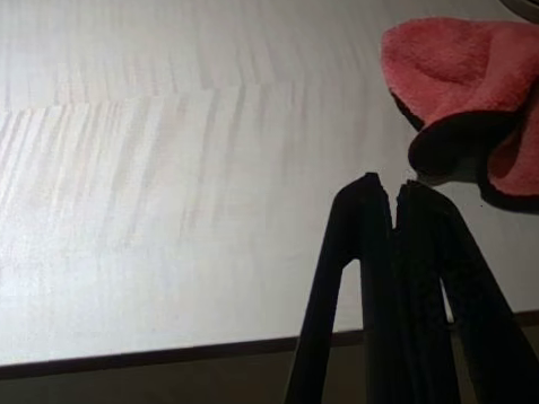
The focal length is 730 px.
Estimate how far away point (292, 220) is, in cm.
45.0
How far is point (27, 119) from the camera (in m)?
0.510
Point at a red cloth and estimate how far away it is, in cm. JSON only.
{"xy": [490, 78], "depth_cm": 43.2}
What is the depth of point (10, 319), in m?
0.423
